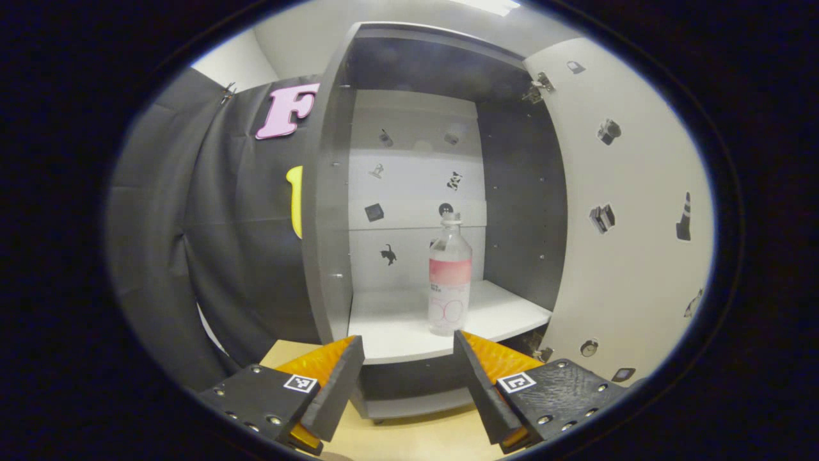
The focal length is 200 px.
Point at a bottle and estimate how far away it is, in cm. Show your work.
Location: (450, 250)
Opposite edges: (429, 273), (471, 274)
Span in the image = √((471 - 429)² + (274 - 273)²) = 42 px
True span ≈ 5.7 cm
Depth = focal length × true span / span in the image = 200 × 5.7 / 42 = 27.1 cm
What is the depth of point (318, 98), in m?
0.154
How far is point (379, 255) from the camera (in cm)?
48.4
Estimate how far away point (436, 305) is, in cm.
27.1
